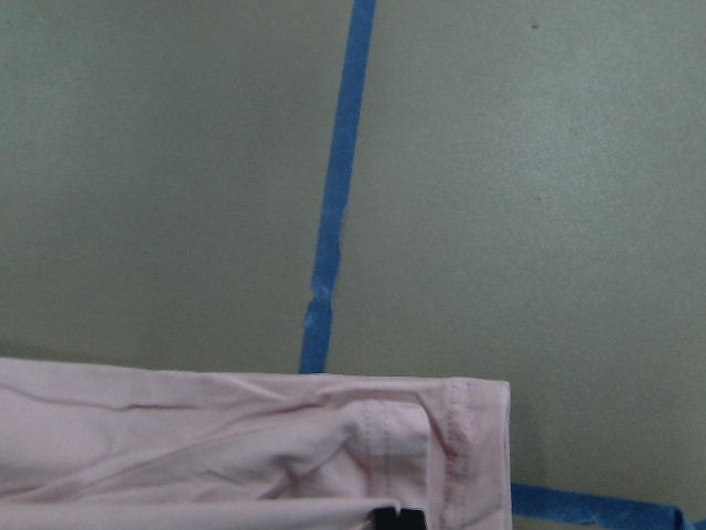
Operator: Looking at this photo, is the point at [115, 107] farther from the camera than the point at [573, 335]? Reply YES or NO.
Robot: YES
Operator: Distance of the point at [400, 457] from the lens?
Robot: around 17.1 cm
Operator: Tell me which of the point at [662, 99] and the point at [548, 488] is more distant from the lens.
Robot: the point at [662, 99]
Operator: What is the depth value of the point at [174, 239]?
Robot: around 20.3 cm
Operator: How far does the camera sit from the point at [621, 337]?
Robot: around 18.1 cm
